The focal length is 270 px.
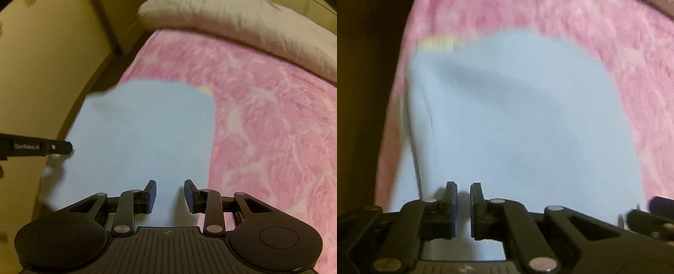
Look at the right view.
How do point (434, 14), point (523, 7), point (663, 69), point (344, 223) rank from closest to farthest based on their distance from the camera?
point (344, 223), point (434, 14), point (523, 7), point (663, 69)

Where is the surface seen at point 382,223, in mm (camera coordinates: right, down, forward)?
(-42, 31, 82)

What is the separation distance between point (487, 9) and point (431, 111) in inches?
9.71

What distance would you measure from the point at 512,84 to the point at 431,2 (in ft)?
0.749

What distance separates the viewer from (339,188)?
2.283 feet

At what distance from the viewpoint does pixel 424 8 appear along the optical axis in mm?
343

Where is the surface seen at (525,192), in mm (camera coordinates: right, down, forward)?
(16, 41, 196)

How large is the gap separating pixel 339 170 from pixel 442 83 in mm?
710

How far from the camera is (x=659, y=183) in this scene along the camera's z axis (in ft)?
1.211

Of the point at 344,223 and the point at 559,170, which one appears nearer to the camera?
the point at 344,223

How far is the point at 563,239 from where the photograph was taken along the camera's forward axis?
81mm

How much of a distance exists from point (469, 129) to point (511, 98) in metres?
0.046

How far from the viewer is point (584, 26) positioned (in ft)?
1.415

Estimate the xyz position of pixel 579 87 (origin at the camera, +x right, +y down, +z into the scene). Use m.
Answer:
(0.078, -0.051, 0.269)

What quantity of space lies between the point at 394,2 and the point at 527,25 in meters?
0.857

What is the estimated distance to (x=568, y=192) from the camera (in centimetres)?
21.1

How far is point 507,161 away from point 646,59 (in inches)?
16.98

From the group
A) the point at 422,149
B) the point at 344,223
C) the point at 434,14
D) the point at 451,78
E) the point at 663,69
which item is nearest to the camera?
the point at 344,223

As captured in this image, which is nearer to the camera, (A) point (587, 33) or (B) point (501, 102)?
(B) point (501, 102)

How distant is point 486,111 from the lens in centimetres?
20.8

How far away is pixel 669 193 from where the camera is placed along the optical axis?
0.371 m

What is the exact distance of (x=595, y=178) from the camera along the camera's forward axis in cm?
22.9
